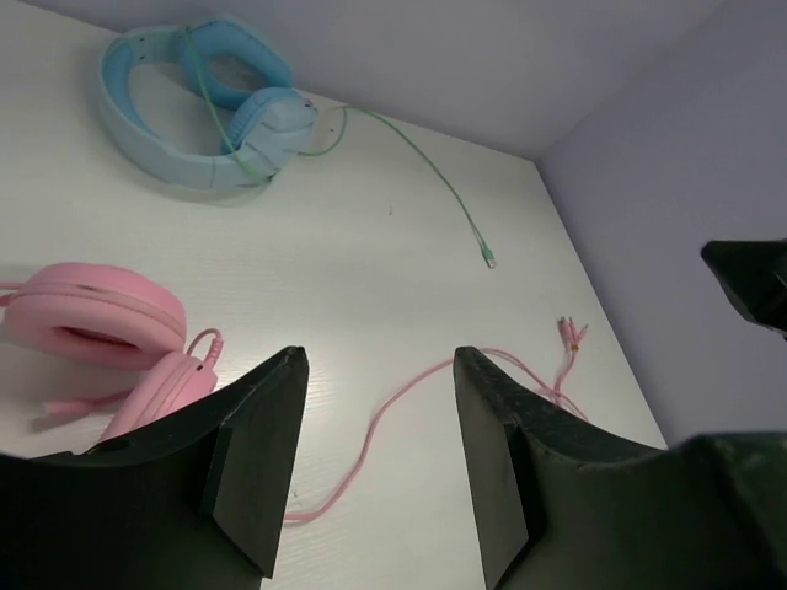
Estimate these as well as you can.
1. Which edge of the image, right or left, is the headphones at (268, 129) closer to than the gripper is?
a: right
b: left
b
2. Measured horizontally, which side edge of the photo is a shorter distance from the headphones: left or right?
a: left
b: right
a
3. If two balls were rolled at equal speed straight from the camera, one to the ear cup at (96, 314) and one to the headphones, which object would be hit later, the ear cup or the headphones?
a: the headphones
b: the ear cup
a
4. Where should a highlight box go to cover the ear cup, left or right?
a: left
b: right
a
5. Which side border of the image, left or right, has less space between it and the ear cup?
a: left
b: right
a
